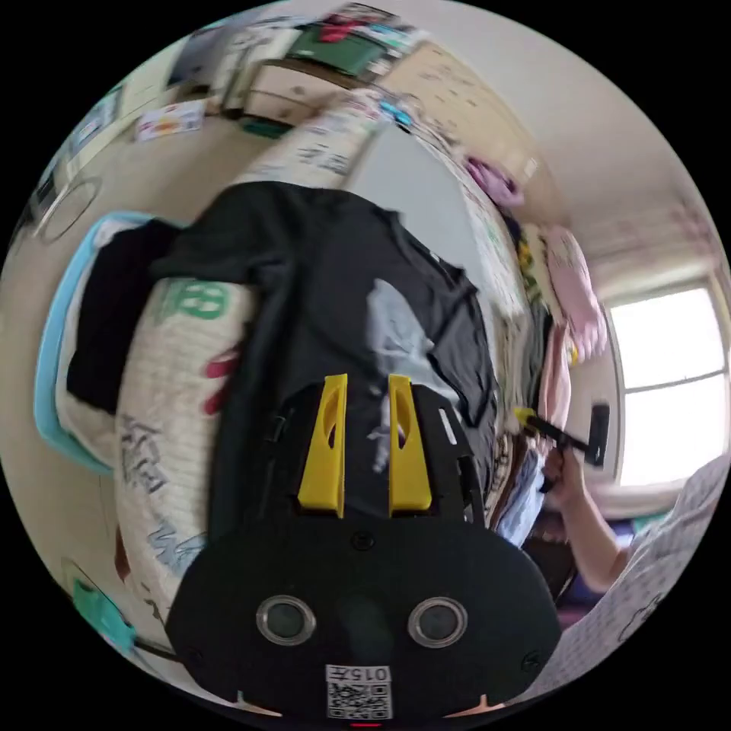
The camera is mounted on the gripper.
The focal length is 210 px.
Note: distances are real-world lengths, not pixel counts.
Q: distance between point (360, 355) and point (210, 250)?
~21.5 centimeters

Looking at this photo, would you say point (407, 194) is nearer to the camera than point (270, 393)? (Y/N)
N

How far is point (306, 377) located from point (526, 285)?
~136.1 centimeters

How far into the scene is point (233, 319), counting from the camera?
~18.5 centimeters

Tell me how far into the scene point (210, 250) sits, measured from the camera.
~17.4 centimeters

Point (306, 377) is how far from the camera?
~20.4 centimeters

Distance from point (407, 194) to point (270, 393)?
~51.6 centimeters

